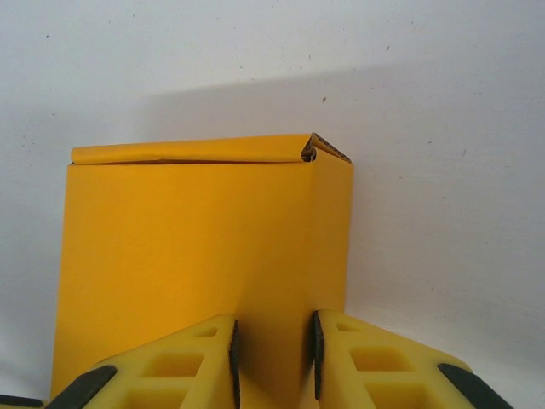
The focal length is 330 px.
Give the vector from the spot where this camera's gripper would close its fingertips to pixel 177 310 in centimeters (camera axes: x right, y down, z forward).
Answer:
(-2.9, -0.5, 0.2)

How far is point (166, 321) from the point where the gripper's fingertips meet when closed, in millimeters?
33

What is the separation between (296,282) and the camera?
81mm

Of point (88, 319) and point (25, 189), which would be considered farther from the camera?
point (25, 189)

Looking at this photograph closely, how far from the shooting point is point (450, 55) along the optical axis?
0.105m

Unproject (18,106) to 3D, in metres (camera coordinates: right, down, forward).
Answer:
(-0.169, -0.065, 0.218)

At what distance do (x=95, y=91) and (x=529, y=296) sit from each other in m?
0.213

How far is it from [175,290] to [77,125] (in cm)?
14.4

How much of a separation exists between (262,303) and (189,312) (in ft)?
0.079

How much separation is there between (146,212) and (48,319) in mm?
145

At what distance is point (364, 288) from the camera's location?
114 millimetres

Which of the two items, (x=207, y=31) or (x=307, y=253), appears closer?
(x=307, y=253)

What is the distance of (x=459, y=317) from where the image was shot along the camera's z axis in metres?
0.101

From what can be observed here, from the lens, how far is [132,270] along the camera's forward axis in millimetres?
104

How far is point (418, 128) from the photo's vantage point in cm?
10.8

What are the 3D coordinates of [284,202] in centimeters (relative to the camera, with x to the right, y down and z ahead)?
(0.3, 0.0, 8.3)

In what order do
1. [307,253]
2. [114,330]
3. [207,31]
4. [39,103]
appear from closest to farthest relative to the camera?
[307,253], [114,330], [207,31], [39,103]

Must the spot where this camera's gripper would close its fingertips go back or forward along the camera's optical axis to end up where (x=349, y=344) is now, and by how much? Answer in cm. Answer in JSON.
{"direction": "back", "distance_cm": 2.2}

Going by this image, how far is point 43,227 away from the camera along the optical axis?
20.0 cm

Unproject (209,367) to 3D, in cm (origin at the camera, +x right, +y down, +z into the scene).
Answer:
(-1.2, 3.1, 6.3)

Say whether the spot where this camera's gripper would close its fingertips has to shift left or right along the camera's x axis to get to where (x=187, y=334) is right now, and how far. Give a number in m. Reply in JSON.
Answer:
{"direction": "left", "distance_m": 0.021}

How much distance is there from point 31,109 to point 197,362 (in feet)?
0.721

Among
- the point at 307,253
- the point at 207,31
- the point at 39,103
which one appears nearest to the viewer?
the point at 307,253

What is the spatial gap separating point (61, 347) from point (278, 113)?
0.380 ft

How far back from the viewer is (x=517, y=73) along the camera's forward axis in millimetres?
97

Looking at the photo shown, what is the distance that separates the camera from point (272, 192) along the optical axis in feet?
0.278
